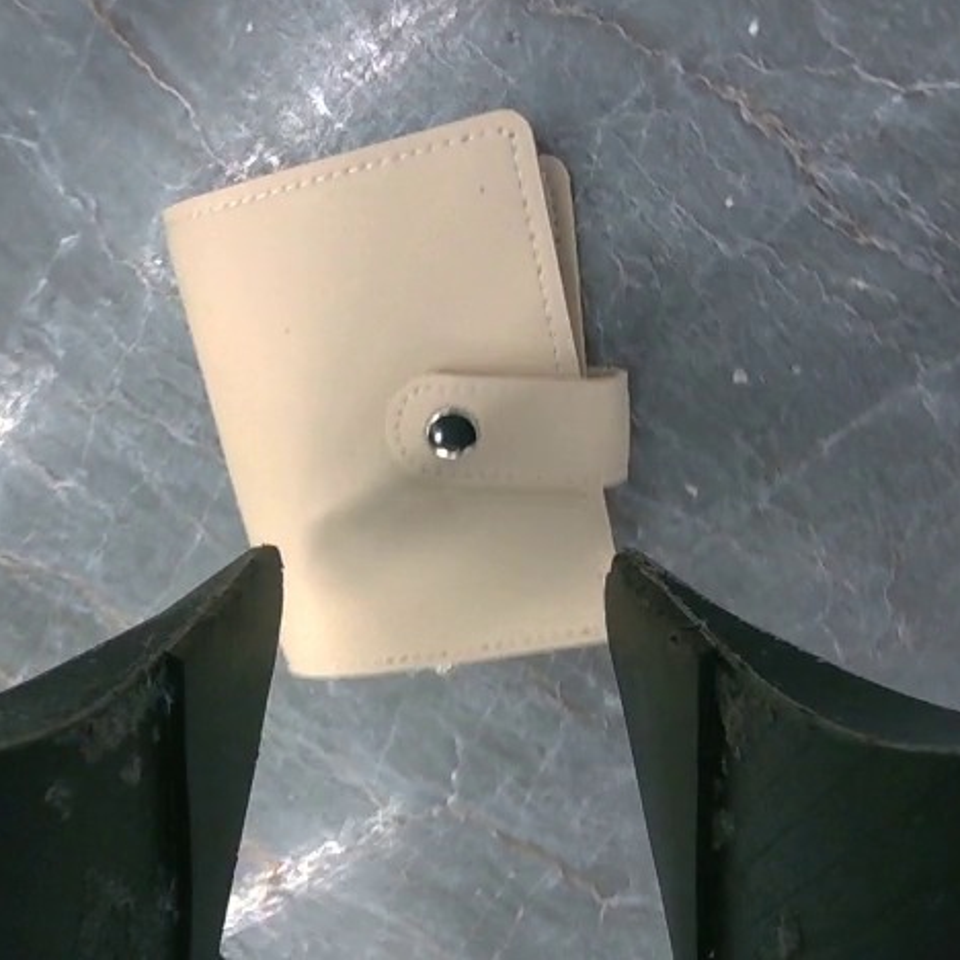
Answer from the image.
(1) How big is the gap between the gripper tips and the card holder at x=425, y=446?
(1) 2.3 cm
(2) 1.1 cm
Solution: (1) 2.3 cm
